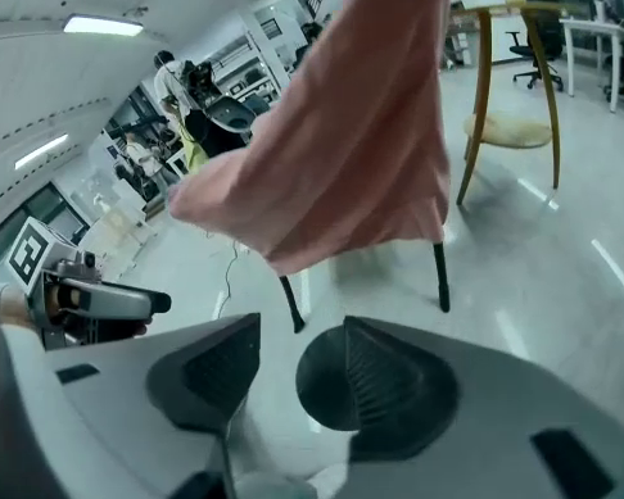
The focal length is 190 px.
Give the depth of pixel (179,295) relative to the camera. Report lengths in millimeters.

Around 1155 mm.

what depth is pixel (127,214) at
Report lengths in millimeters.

Around 2121 mm.

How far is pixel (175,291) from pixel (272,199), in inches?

Around 53.7 in.

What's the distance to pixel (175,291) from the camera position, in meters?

Around 1.207 m.

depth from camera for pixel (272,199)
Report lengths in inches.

Around 10.7 in.

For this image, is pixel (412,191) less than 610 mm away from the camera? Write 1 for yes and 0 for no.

1

